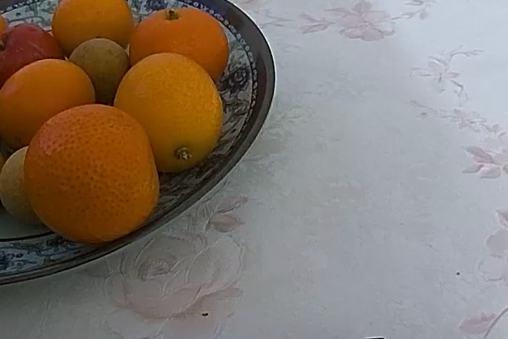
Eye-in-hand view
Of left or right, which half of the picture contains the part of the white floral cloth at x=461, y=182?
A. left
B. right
B. right
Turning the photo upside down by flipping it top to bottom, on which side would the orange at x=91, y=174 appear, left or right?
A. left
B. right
A. left
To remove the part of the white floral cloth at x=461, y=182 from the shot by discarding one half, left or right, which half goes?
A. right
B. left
A. right
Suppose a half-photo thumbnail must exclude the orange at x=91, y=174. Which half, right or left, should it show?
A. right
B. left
A. right
